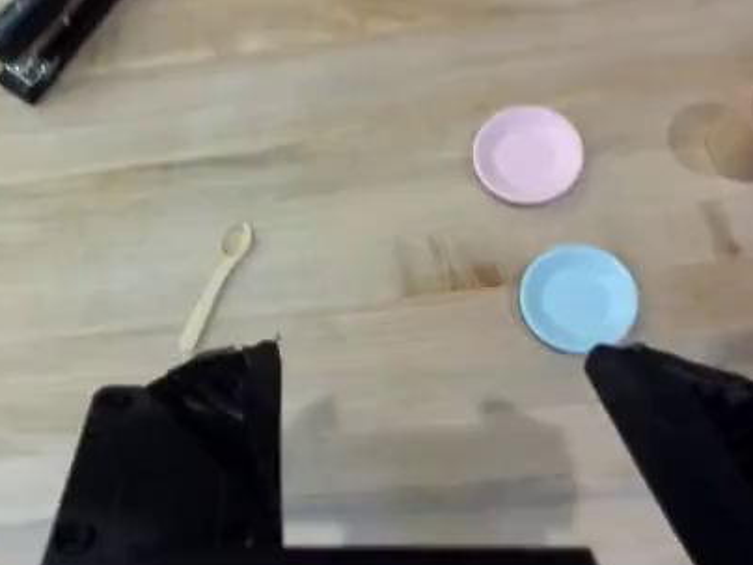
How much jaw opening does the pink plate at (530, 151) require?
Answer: Approximately 0.078 m
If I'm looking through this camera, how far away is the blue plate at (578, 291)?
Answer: Approximately 0.485 m
